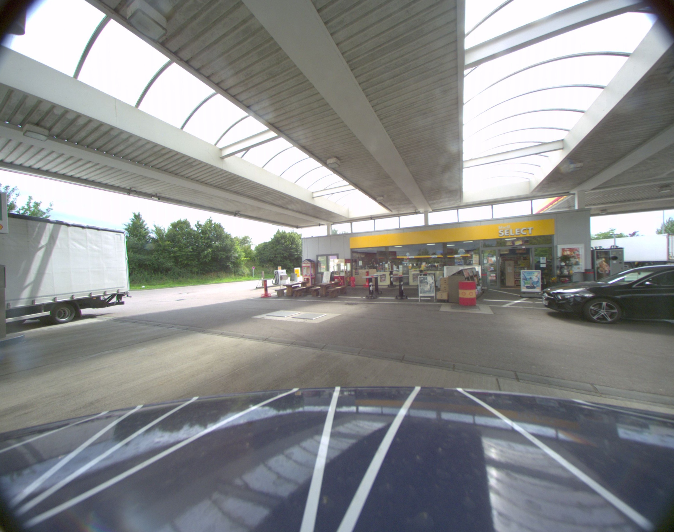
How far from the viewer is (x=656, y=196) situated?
13.0 meters

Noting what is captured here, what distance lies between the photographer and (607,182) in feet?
32.6

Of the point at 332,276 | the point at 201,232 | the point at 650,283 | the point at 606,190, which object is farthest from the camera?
the point at 201,232

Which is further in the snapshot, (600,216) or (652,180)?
(600,216)

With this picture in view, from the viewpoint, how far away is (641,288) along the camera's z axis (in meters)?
5.61

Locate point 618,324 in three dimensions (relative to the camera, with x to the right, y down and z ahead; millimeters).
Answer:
(7039, 1411, 5954)

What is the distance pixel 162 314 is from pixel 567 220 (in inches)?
777

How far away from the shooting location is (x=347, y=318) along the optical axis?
8.10m

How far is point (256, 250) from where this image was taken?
4158 centimetres

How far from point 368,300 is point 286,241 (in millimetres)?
32697

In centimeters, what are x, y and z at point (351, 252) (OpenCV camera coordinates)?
(97, -120, 1736)

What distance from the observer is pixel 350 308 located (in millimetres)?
10176

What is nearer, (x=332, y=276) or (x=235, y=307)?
(x=235, y=307)

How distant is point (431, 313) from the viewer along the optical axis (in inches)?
330

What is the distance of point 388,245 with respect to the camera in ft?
52.6

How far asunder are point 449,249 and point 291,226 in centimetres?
1442

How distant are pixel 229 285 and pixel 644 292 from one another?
28.8 meters

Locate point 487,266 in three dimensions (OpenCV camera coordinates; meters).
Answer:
(8.70, -0.11, 13.85)

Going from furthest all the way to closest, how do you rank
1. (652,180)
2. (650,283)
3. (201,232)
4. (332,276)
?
(201,232) → (332,276) → (652,180) → (650,283)

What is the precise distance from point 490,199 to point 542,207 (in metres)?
6.60

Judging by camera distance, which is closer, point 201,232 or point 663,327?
point 663,327

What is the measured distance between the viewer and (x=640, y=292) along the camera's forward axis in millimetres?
5664

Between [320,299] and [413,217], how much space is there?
8220 mm
